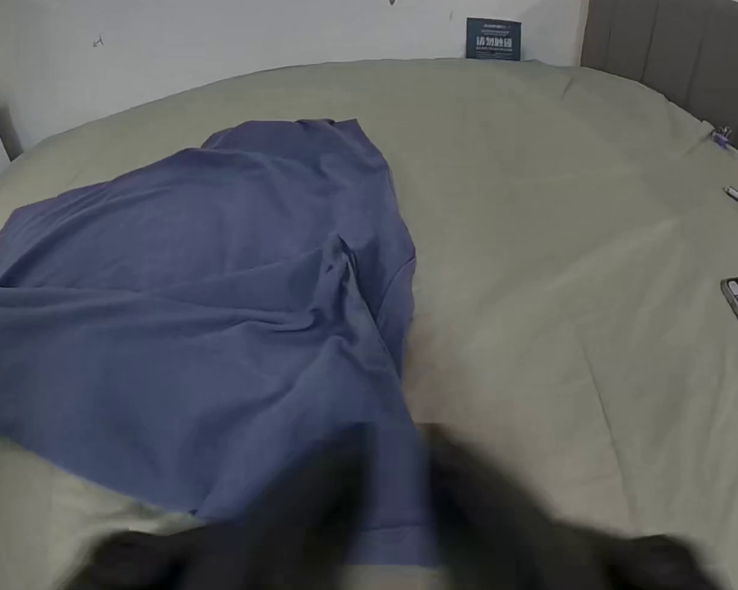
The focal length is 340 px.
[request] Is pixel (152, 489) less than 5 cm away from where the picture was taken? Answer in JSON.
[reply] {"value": false}
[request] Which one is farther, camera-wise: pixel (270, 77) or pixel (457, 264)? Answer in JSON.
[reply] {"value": "pixel (270, 77)"}
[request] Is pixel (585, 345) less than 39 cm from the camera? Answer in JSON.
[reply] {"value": true}
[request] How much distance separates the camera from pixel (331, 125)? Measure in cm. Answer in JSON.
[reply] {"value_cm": 33.3}
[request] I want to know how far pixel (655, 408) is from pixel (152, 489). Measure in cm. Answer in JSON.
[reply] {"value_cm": 27.0}
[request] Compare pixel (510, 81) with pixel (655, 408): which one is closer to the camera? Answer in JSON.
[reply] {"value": "pixel (655, 408)"}
